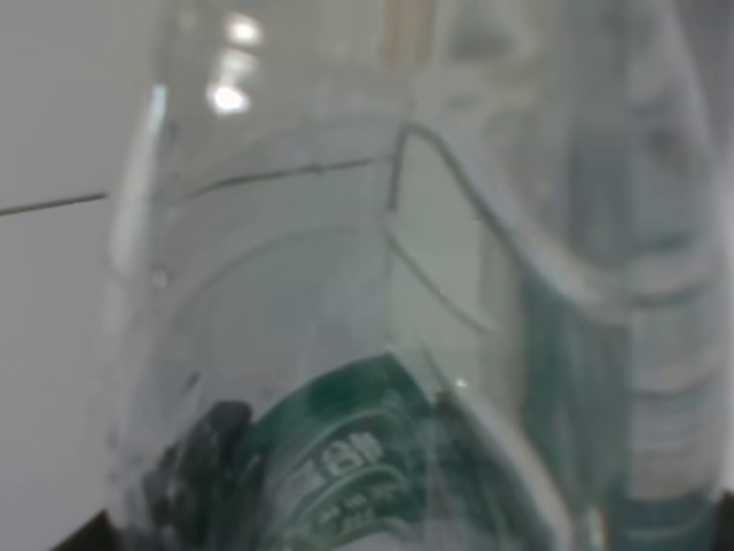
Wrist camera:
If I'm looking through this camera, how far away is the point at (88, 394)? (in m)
0.357 m
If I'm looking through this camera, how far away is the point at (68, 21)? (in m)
0.352 m
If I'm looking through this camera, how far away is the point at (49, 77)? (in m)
0.352 m
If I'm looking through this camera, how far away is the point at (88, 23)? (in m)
0.355 m
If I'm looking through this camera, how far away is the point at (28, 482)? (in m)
0.348 m
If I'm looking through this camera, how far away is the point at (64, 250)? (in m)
0.357 m
